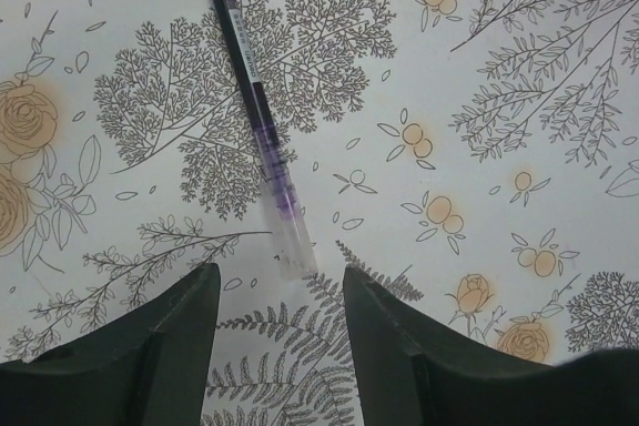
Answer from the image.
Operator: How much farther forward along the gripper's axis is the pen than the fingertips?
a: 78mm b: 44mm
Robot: b
